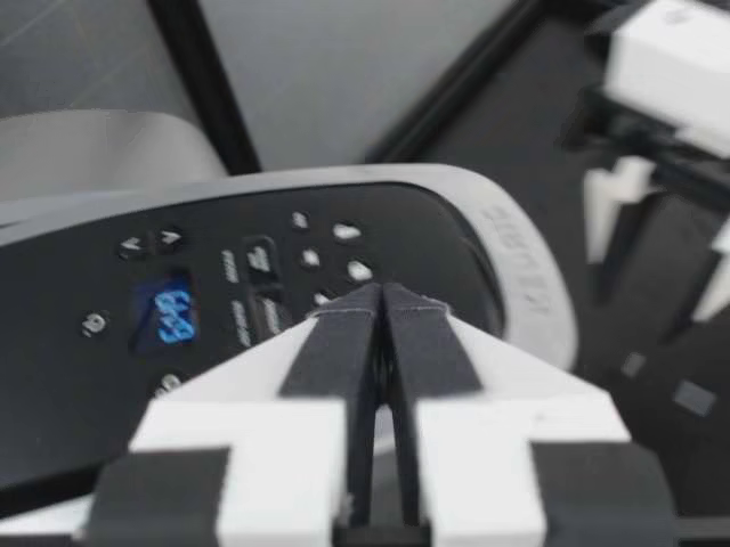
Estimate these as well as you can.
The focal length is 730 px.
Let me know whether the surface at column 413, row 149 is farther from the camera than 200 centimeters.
nope

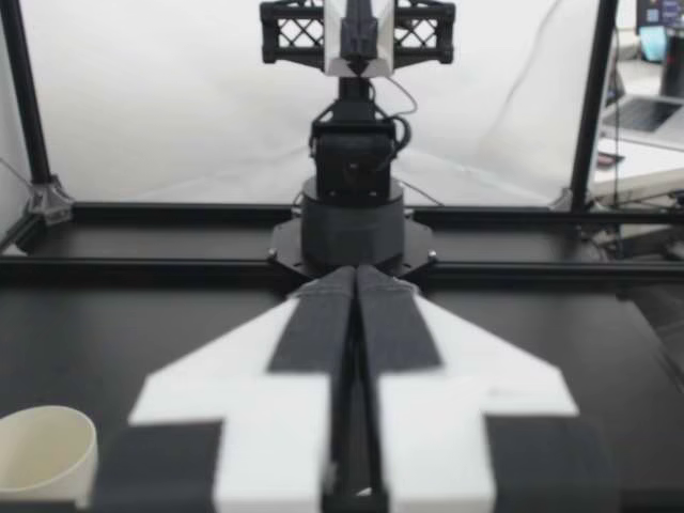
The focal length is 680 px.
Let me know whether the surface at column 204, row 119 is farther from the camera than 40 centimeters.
yep

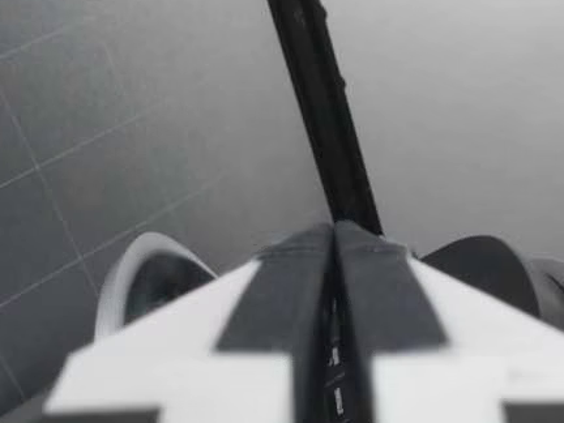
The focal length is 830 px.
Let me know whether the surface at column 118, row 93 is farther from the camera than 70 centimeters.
nope

